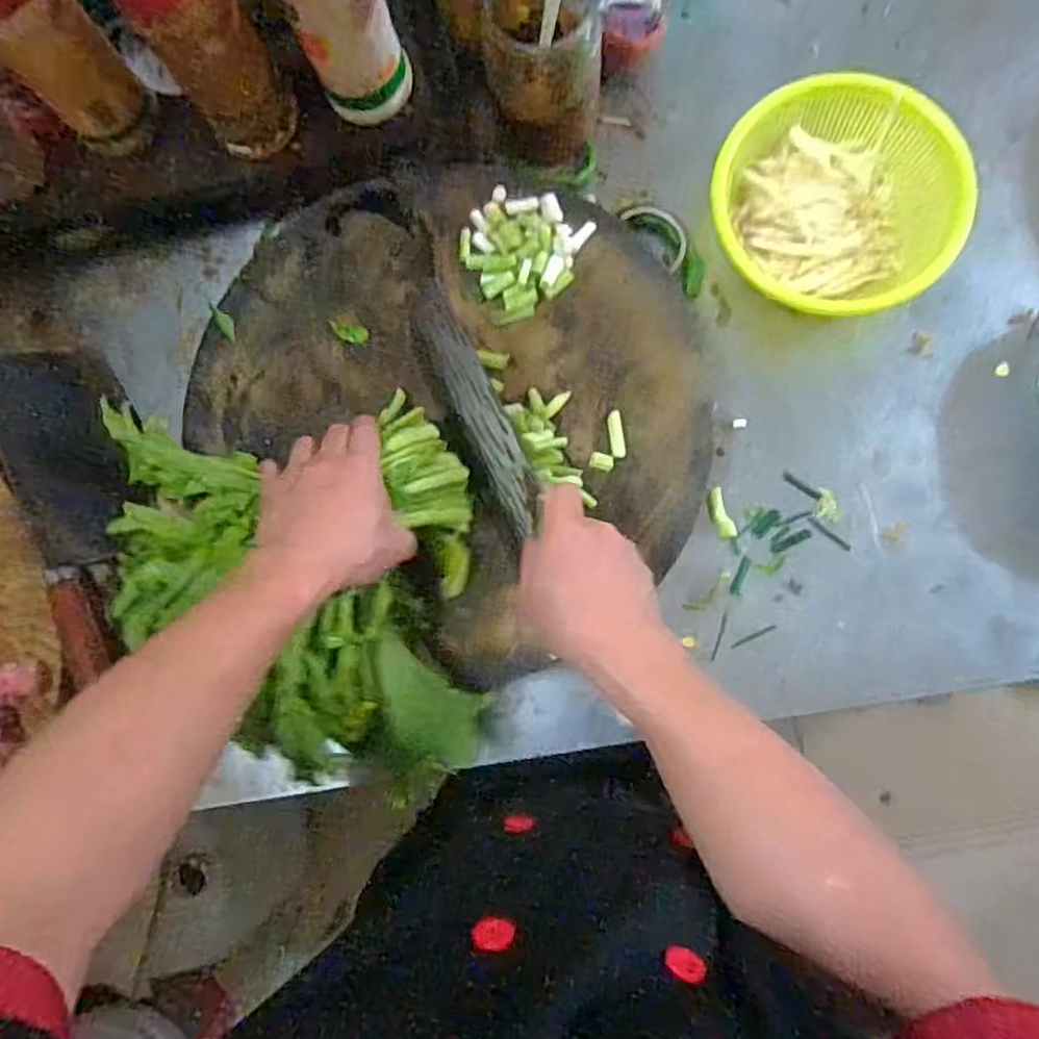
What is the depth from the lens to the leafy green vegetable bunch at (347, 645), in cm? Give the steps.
Edges: (399, 389), (399, 787)
Actual span across the line of sight ~ 27.8 cm
Span in the image = 787 - 389 = 398 px
Focal length ~ 720 px
Depth = focal length * actual span / span in the image = 720 * 27.8 / 398 = 50.3 cm
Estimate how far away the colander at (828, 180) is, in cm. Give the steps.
Edges: (708, 192), (978, 190)
Actual span across the line of sight ~ 21.1 cm
Span in the image = sqrt((978 - 708)**2 + (192 - 190)**2) = 270 px
Depth = focal length * actual span / span in the image = 720 * 21.1 / 270 = 56.3 cm
